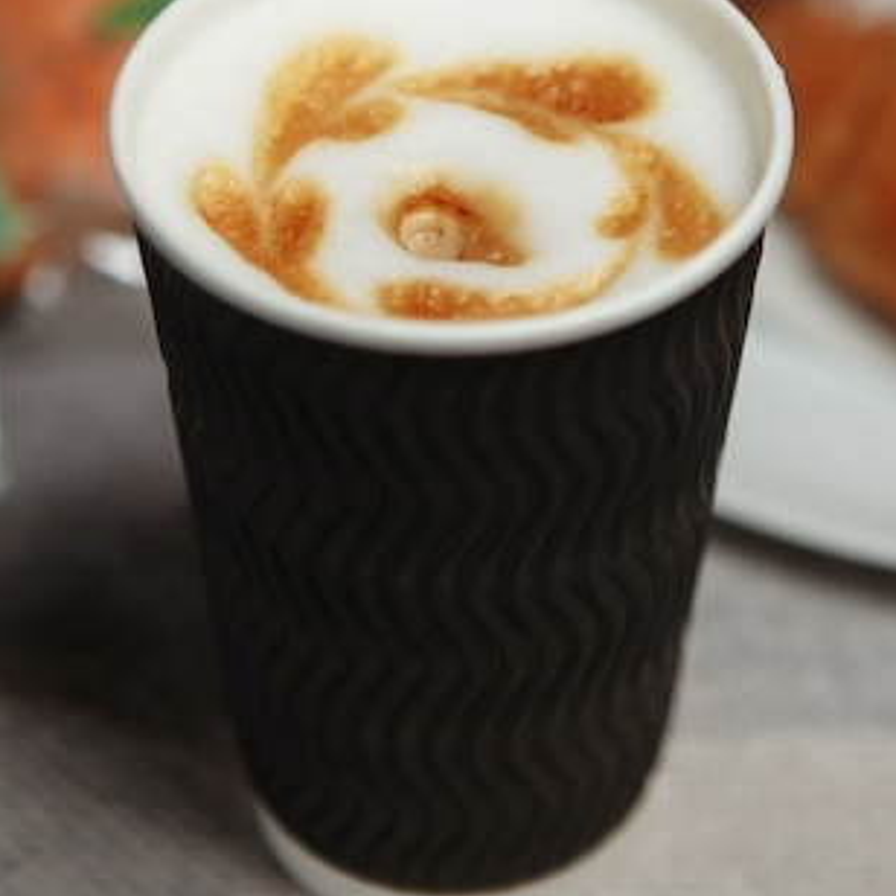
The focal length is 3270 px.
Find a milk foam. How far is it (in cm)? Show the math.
Location: (446, 126)
Edges: (144, 120), (749, 132)
Size in pixels = √((749 - 144)² + (132 - 120)²) = 605 px
Actual size ≈ 8.0 cm
Distance from the camera = focal length × actual size / size in pixels = 3270 × 8.0 / 605 = 43.2 cm
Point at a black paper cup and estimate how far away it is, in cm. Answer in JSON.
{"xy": [452, 504], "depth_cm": 41.5}
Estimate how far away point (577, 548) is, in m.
0.426
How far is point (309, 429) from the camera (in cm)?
41.0
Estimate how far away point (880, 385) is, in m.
0.567
